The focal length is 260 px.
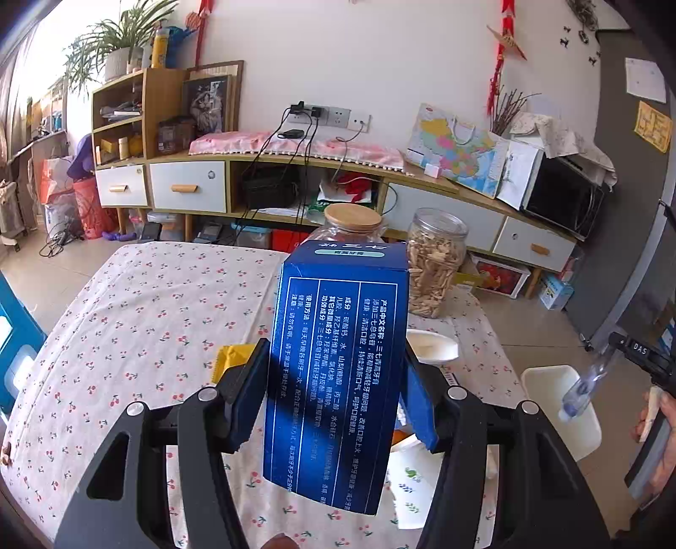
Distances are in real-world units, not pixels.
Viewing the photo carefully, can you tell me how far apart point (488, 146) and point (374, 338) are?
1.137 m

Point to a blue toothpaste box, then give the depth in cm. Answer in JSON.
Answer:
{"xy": [338, 359], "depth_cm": 9.9}

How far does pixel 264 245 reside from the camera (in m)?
1.010

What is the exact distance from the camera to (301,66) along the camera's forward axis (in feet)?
2.627

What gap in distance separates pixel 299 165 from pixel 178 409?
3.155 ft

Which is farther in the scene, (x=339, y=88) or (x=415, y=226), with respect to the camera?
(x=339, y=88)

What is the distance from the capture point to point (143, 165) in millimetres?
775

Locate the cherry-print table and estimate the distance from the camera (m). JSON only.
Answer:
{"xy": [127, 304], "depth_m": 0.319}

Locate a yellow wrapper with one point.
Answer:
[233,359]

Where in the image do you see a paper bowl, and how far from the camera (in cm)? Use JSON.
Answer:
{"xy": [431, 346], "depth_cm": 24.4}

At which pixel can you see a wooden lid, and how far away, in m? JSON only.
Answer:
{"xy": [353, 218], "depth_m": 0.361}

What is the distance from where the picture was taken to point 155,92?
65.0 centimetres

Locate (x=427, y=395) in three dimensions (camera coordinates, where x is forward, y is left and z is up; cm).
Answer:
(7.6, -3.1, -3.8)

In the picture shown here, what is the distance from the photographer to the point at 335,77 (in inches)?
32.45

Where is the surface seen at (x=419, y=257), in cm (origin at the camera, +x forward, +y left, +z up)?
(35.2, -12.2, 3.1)

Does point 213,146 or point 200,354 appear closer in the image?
point 200,354

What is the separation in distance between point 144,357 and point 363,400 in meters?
0.306

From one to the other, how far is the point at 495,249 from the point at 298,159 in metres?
0.823

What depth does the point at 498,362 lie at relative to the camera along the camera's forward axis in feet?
1.113

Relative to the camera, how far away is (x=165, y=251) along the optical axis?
0.441m

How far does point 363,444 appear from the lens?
0.292ft
